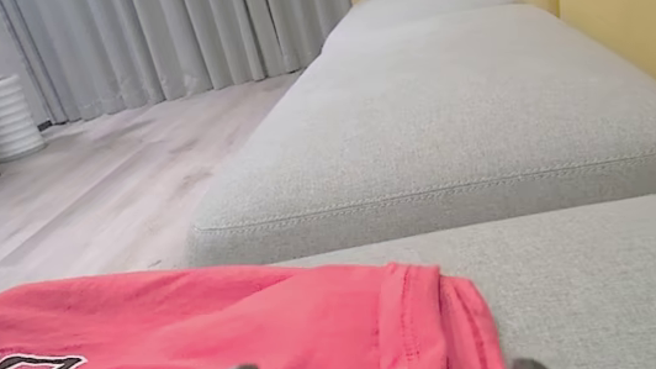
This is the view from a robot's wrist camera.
The point at (337, 304) lies at roughly 0.26 metres from the camera.
The point at (215, 158) lies at roughly 2.27 metres from the camera.
The point at (545, 177) lies at roughly 0.56 metres from the camera.
